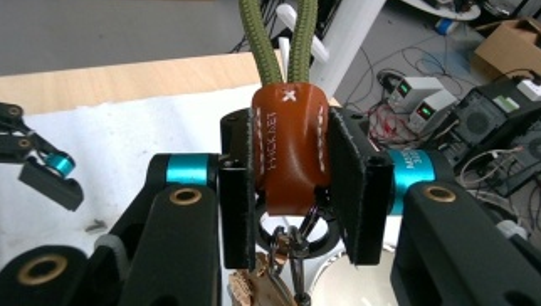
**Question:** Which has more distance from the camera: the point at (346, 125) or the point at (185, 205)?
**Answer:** The point at (346, 125), it's more distant.

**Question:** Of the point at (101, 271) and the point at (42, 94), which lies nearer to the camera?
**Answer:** The point at (101, 271), I think.

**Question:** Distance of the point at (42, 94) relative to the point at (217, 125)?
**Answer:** Somewhere around 18.7 centimetres.

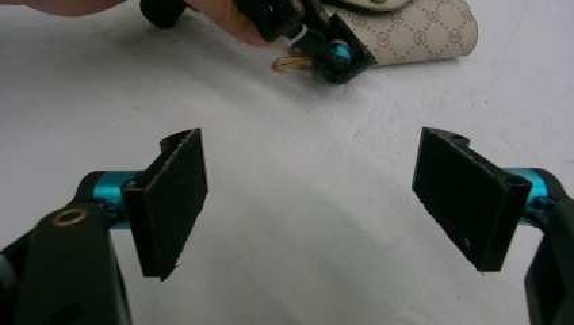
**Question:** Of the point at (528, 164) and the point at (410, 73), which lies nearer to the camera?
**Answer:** The point at (528, 164), I think.

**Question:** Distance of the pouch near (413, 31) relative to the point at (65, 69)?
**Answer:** Somewhere around 21.0 centimetres.

